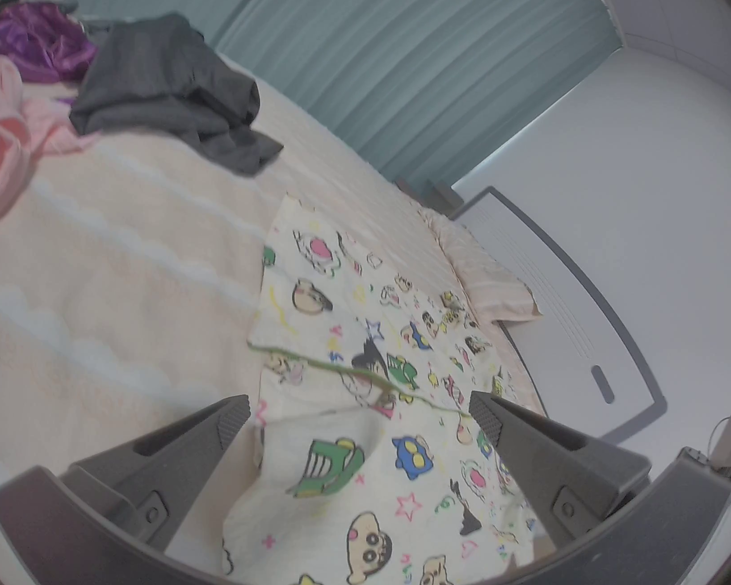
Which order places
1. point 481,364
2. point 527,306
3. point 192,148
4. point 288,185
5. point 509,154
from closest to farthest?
point 192,148, point 288,185, point 481,364, point 527,306, point 509,154

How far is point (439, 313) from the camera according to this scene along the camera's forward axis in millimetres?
440

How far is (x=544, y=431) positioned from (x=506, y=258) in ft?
4.14

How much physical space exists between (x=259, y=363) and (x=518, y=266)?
123.4 centimetres

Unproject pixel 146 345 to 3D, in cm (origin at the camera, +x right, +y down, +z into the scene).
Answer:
(-11.3, 2.9, 9.0)

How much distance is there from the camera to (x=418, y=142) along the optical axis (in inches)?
52.84

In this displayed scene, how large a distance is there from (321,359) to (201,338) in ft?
0.27

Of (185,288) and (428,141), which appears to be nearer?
(185,288)

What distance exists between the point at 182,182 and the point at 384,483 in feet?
0.99

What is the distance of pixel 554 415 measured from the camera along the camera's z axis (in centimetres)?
66.0

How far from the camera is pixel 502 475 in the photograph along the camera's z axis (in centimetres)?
26.2

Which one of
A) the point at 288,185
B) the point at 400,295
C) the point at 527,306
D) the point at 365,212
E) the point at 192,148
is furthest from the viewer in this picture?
the point at 527,306

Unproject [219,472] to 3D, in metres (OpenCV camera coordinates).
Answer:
(-0.071, 0.089, 0.084)

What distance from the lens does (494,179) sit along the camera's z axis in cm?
134.5

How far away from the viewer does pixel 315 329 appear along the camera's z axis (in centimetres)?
17.0

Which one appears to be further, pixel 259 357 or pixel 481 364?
pixel 481 364

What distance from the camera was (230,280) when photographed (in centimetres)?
15.2

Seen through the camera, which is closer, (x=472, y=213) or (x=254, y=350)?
(x=254, y=350)

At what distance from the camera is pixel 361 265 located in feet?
1.02

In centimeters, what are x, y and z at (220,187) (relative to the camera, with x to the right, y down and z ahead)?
(-14.8, -10.7, 19.9)

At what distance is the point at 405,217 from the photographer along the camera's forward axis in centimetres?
81.1

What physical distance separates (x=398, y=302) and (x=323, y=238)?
0.480 feet

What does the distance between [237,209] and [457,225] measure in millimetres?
1230
